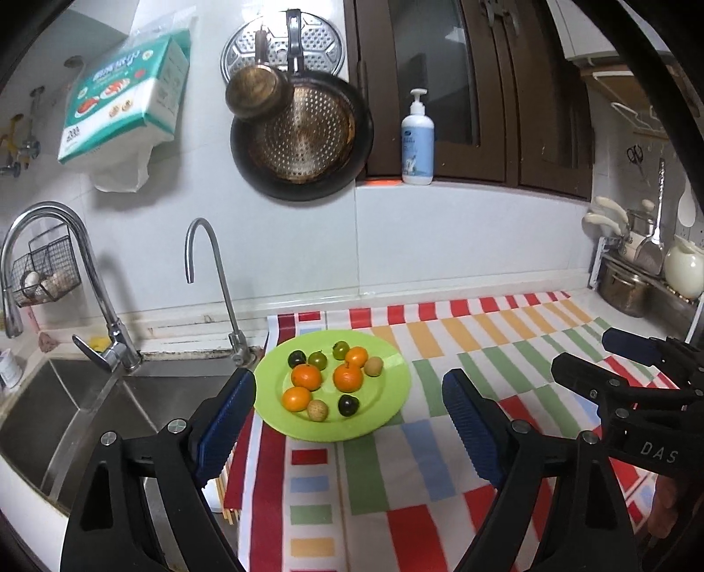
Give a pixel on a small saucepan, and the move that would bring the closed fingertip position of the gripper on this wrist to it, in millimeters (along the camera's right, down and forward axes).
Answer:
(258, 90), offset (-117, -304, 128)

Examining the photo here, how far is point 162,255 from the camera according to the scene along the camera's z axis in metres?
0.431

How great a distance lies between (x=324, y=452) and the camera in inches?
10.53

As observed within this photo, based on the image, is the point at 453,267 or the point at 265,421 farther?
the point at 453,267

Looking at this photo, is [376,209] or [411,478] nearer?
[411,478]

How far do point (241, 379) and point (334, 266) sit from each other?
400 millimetres

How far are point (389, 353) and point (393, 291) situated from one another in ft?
0.536

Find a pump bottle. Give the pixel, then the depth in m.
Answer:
(417, 141), 0.408 m

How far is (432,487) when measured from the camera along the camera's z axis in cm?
21.7

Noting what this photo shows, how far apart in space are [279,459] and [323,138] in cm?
42.8

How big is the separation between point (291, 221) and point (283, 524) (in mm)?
434

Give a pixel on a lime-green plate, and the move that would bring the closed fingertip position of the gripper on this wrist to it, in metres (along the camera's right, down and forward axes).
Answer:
(396, 374), offset (0.066, 0.069, 0.227)

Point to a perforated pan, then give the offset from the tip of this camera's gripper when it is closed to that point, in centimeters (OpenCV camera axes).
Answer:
[304, 137], offset (-6.5, -27.3, 21.2)

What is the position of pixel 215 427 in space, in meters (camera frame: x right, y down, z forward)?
(-0.044, 0.042, 0.073)

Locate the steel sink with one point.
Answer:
(66, 418)

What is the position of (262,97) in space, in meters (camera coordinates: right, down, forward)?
(-0.112, -0.263, 0.266)

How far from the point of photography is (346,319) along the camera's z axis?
1.663 feet

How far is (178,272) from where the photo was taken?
1.483 ft

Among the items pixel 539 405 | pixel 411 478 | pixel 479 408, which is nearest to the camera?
pixel 479 408

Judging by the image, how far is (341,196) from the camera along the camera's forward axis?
1.423 feet

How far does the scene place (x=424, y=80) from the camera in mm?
411

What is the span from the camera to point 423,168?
0.434m
